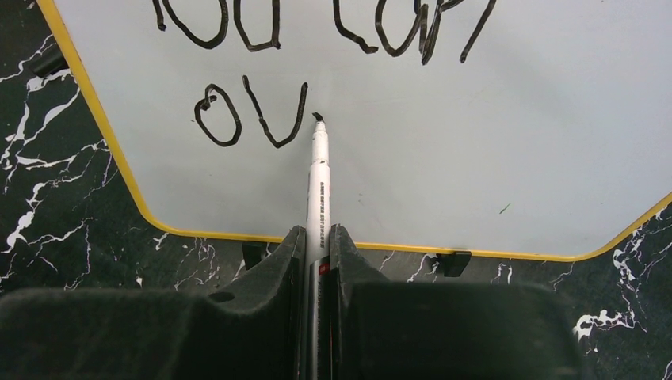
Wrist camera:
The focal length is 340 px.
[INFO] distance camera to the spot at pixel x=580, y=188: 8.5 inches.
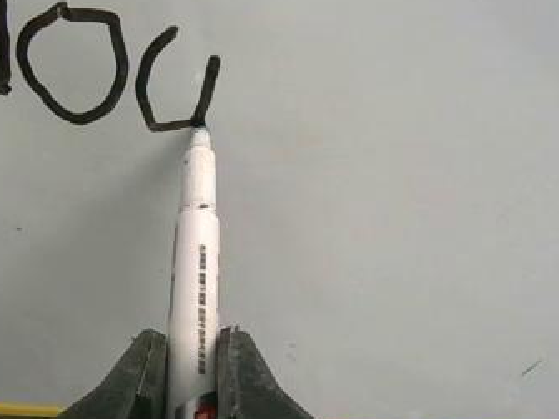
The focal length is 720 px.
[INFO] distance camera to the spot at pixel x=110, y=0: 6.3 inches.
